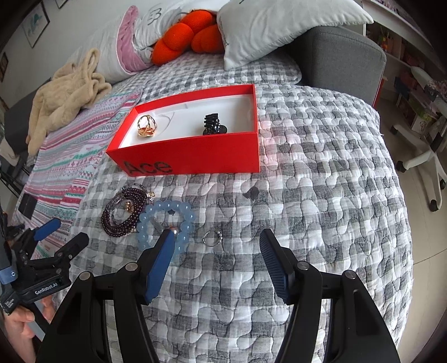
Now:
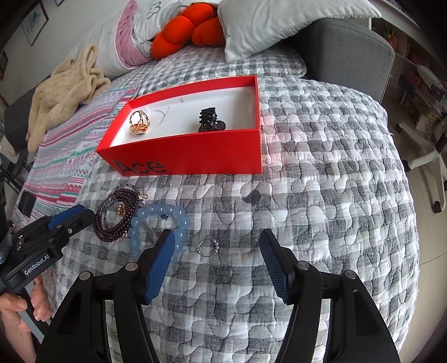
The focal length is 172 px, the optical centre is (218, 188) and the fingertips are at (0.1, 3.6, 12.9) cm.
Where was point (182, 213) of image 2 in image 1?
[188, 208]
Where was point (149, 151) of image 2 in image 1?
[157, 152]
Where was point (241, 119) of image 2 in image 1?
[241, 123]
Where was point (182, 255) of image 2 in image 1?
[188, 246]
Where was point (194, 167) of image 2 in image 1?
[198, 167]
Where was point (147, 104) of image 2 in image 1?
[153, 109]
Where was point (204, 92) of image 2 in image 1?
[207, 98]
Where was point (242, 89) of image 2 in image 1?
[241, 97]
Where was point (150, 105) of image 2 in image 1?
[156, 111]
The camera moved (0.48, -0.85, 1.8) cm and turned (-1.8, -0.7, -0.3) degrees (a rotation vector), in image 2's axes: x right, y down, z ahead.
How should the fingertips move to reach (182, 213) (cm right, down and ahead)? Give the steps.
Same point in image 1: (188, 208)
Lens distortion: small
Corrected for the turn = (188, 208) rotated by (1.8, 0.7, 0.3) degrees = (190, 202)
Shift in y = 202 − 213 = -11 px
Pixels from centre = 202 − 188 = 14 px
Depth = (focal length × move down − pixels from centre × move ahead) ÷ shift = (172 × (-0.85) − 14 × 1.8) ÷ (-11) = (-146.2 − 25.2) ÷ (-11) = -171.4 ÷ (-11) = 15.6 cm
Right of the camera = (x − centre x) × depth ÷ focal length = (182 − 218) × 15.6 ÷ 172 = -3.3 cm
Down from the camera = (y − centre y) × depth ÷ focal length = (213 − 188) × 15.6 ÷ 172 = 2.3 cm
From the fingertips = (right, down, depth) − fingertips = (-3.3, 2.3, 15.6) − (0.1, 3.6, 12.9) = (-3.4, -1.3, 2.7) cm
If I closed now, would that point be between the fingertips? no
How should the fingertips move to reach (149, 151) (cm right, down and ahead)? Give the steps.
Same point in image 1: (157, 152)
Lens distortion: too large to triangulate
Depth by eye ≈ 15.2 cm
Right of the camera ≈ -6.6 cm
Down from the camera ≈ -3.6 cm
From the fingertips = (right, down, depth) − fingertips = (-6.6, -3.6, 15.2) − (0.1, 3.6, 12.9) = (-6.7, -7.2, 2.3) cm
If I closed now, would that point be between the fingertips? no
